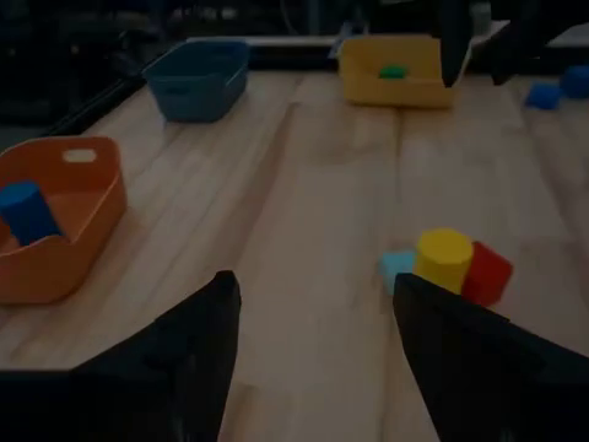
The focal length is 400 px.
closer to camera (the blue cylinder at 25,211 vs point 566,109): the blue cylinder at 25,211
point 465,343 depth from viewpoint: 2.9 inches
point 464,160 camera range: 15.4 inches
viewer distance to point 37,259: 9.8 inches
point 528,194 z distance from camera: 13.5 inches
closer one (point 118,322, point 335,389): point 335,389
